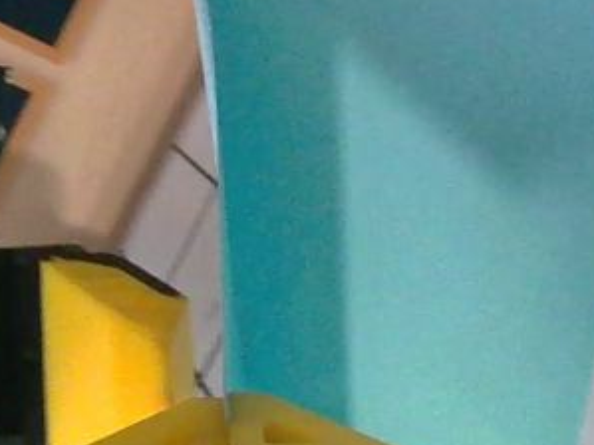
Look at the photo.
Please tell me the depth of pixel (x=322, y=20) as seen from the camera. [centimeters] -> 11.3 cm
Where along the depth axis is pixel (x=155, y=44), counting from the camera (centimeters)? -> 67.8 cm
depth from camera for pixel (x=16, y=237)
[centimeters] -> 68.6 cm
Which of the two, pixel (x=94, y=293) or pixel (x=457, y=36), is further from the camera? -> Pixel (x=94, y=293)
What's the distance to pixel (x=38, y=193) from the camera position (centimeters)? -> 68.1 cm
